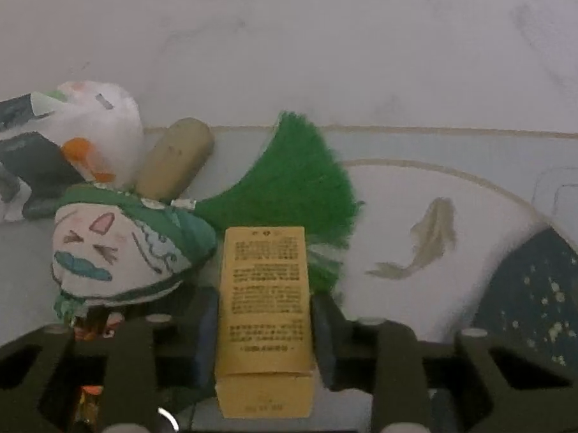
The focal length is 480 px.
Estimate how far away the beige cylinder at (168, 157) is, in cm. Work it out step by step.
Real size ≈ 2.8 cm
Opposite edges: (153, 146), (195, 176)
Size in pixels = √((195 - 153)² + (176 - 146)²) = 52 px
Distance = focal length · real size / size in pixels = 480 · 2.8 / 52 = 25.8 cm
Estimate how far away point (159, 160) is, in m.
0.244
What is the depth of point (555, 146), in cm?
21.8
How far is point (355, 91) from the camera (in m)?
0.262
